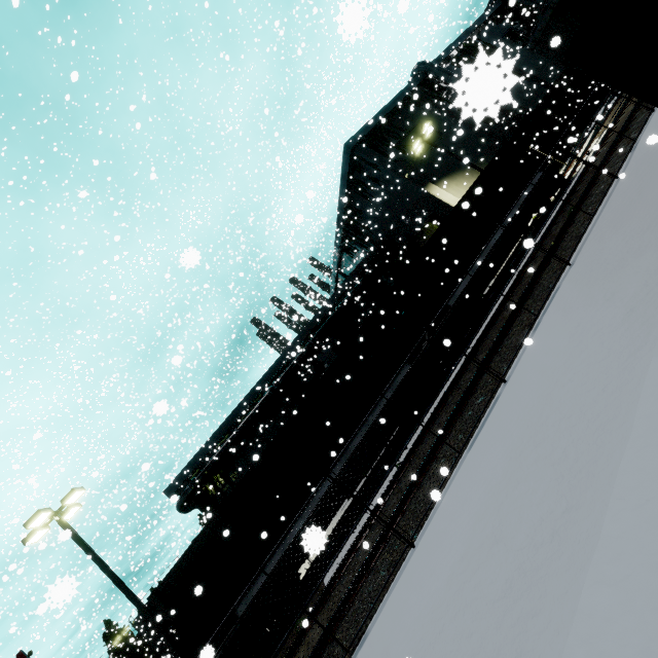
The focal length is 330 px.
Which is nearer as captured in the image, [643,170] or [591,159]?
[643,170]

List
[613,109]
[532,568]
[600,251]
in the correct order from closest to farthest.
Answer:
[532,568]
[600,251]
[613,109]

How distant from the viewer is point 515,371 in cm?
765

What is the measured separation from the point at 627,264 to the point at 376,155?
82.7ft

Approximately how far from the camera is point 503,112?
97.9ft

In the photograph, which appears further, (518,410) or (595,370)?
(518,410)

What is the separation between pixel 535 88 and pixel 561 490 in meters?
42.7

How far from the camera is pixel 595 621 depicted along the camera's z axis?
2.46m

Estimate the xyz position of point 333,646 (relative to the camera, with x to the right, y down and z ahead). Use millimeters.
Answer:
(83, 5664, 5875)

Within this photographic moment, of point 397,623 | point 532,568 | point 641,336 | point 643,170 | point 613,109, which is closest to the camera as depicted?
point 532,568

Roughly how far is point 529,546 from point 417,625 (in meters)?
2.06

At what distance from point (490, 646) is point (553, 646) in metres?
0.83

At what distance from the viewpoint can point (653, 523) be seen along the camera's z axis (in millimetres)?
2541

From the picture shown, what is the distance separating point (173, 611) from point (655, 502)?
416 inches

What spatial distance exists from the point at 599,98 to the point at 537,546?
4576 cm

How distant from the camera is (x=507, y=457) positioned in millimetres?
5492

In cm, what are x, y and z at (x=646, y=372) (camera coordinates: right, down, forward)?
(423, 58, 439)

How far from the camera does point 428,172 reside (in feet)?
92.5

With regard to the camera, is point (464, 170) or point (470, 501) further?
point (464, 170)

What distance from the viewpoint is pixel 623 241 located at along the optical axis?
743cm

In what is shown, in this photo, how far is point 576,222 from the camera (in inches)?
426

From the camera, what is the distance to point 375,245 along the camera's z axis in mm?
36031

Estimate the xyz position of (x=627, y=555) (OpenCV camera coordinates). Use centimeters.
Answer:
(233, 177, 257)
